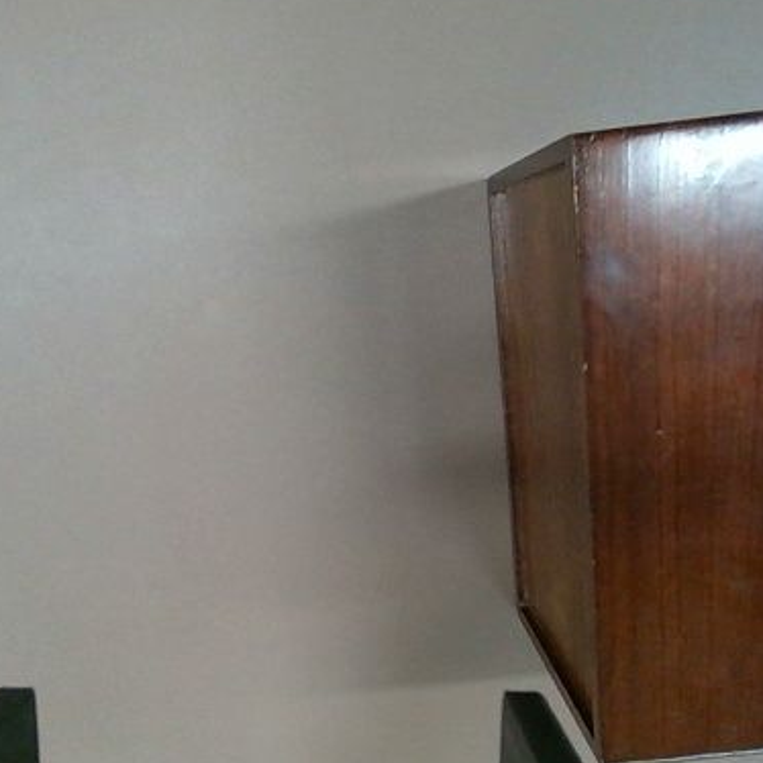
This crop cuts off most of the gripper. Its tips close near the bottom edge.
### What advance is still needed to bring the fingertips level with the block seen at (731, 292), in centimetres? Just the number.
23.8

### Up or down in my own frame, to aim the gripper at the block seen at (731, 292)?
up

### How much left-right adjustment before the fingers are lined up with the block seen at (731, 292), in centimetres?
21.5 to the right

